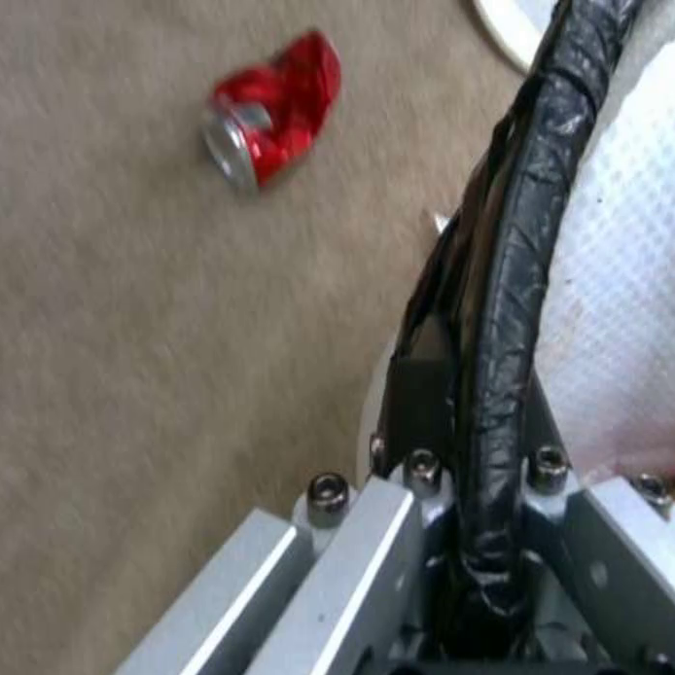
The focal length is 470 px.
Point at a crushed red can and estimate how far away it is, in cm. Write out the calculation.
Position in the image: (266, 113)
Edge pixels: (210, 151), (340, 73)
Apparent size = √((340 - 210)² + (151 - 73)²) = 152 px
Real size ≈ 12.7 cm
Depth = focal length · real size / apparent size = 470 · 12.7 / 152 = 39.3 cm
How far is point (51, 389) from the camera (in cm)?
29.4
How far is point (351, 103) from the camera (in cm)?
47.9
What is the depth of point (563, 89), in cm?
9.2
